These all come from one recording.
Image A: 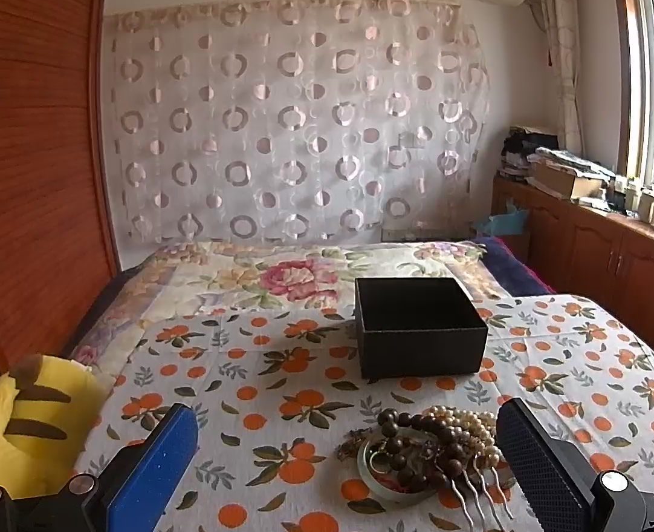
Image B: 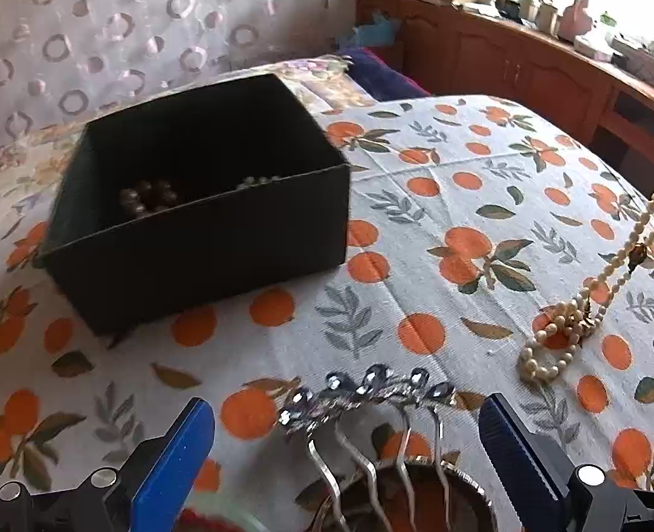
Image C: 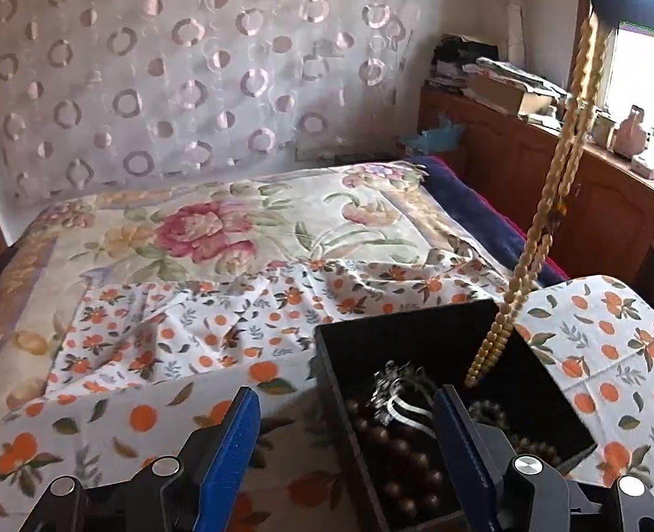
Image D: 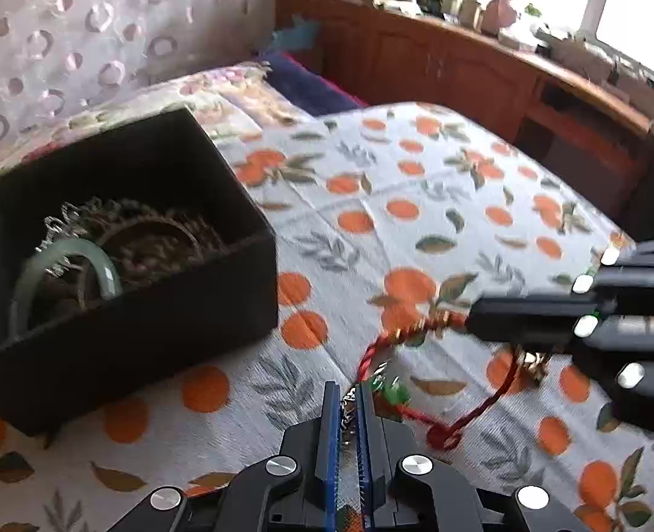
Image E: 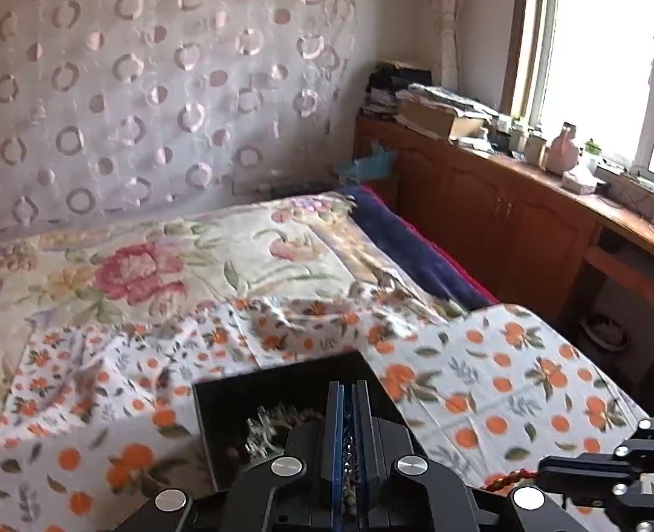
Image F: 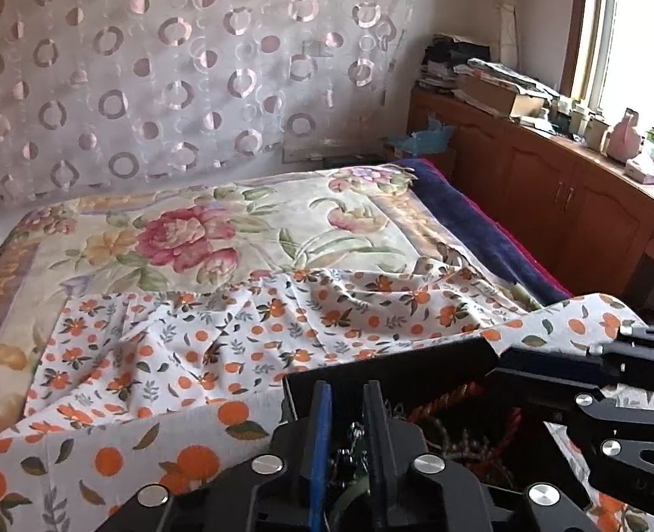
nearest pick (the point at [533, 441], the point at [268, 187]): The point at [533, 441]
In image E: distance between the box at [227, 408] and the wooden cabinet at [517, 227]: 138.6 cm
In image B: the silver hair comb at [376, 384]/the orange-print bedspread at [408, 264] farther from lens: The orange-print bedspread
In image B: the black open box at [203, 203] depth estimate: 12.4 cm
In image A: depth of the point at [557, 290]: 165.0 cm
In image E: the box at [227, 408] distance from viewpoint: 24.8 cm
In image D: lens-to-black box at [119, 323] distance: 10.2 cm
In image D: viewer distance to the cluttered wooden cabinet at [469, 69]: 112.5 cm
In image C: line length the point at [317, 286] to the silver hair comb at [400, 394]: 53.3 cm
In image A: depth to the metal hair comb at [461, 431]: 25.5 cm
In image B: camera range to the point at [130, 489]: 6.3 cm
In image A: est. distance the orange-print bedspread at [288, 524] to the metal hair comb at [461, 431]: 14.9 cm
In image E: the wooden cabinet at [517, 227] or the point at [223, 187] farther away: The point at [223, 187]
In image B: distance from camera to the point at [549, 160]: 26.5 cm
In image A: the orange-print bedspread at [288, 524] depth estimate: 21.0 cm
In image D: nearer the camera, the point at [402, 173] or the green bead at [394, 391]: The green bead at [394, 391]
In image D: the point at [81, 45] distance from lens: 123.9 cm
